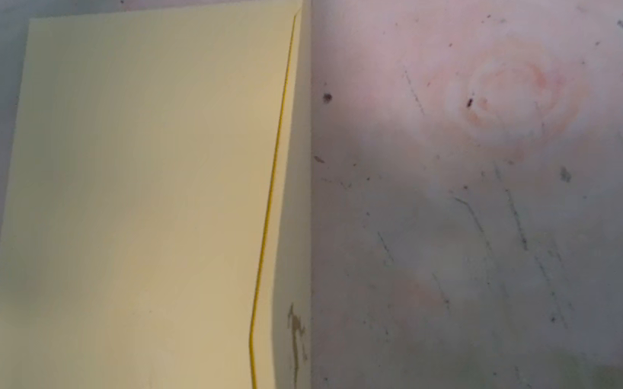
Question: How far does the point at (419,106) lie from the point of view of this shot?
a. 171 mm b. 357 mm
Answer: a. 171 mm

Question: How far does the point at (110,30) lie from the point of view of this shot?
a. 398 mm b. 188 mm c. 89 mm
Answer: b. 188 mm

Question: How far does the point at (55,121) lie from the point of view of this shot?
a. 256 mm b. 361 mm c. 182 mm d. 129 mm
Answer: c. 182 mm

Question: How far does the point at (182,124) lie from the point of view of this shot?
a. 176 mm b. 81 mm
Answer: a. 176 mm

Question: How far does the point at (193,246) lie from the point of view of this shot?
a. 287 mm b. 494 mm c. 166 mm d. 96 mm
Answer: c. 166 mm

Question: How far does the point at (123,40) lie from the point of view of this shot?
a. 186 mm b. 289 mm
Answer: a. 186 mm

